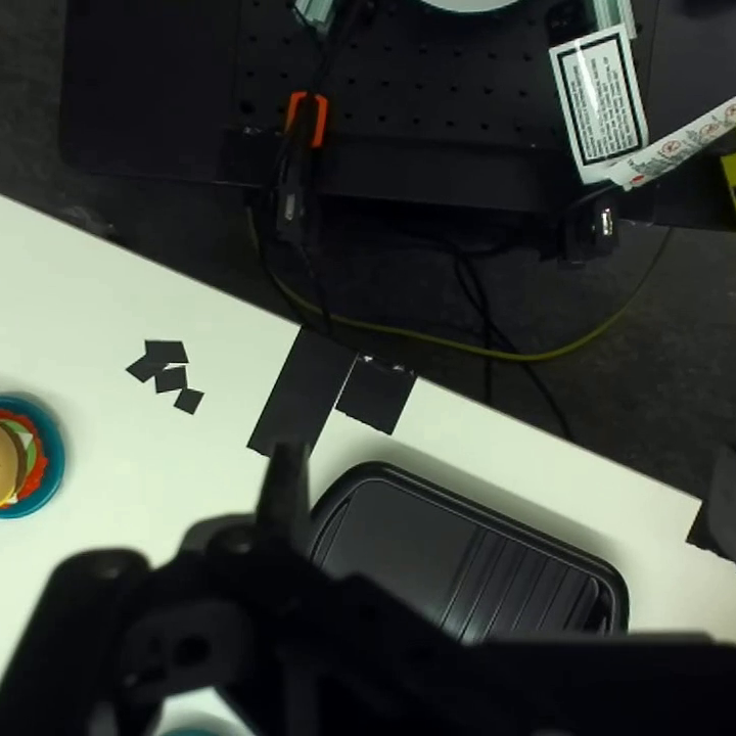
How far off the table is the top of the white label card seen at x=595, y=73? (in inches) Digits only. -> 3.2
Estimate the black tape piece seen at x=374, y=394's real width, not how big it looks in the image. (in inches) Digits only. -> 1.9
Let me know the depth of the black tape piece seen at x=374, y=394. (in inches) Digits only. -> 23.4
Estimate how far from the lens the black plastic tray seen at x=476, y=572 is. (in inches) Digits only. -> 23.1
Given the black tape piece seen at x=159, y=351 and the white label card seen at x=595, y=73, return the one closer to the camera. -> white label card
